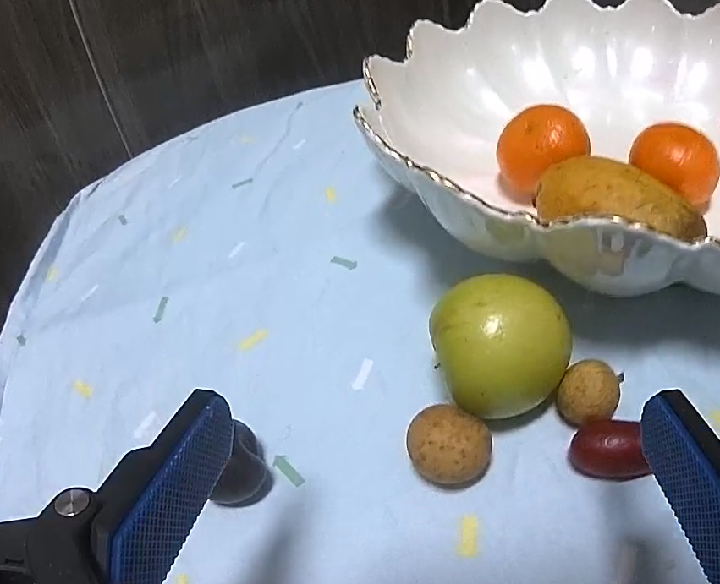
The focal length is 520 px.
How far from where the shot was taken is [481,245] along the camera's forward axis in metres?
0.188

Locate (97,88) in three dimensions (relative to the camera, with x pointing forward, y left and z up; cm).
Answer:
(41.1, 25.0, 17.9)

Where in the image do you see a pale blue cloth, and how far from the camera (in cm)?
[308, 266], 25.9 cm

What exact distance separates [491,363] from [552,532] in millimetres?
57

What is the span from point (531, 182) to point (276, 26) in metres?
0.388

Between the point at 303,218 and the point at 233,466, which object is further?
the point at 303,218

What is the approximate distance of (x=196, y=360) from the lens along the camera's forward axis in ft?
0.746

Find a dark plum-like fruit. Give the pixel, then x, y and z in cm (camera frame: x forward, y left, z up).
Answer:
(244, 473), at (16.5, 4.0, -6.1)

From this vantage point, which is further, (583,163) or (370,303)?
(370,303)

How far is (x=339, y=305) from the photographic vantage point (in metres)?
0.235

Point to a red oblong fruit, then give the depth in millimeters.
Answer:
(608,450), 141 millimeters

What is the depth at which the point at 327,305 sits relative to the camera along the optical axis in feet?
0.778

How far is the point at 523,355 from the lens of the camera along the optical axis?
0.152 meters

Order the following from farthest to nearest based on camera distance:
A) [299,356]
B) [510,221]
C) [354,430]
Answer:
[299,356]
[354,430]
[510,221]

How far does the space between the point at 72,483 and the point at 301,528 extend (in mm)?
108

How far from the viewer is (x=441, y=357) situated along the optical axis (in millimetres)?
161

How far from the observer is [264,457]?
0.607 feet

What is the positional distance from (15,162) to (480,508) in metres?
0.463

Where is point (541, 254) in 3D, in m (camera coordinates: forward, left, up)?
(0.170, -0.062, 0.012)

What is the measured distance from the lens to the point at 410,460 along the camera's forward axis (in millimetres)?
172
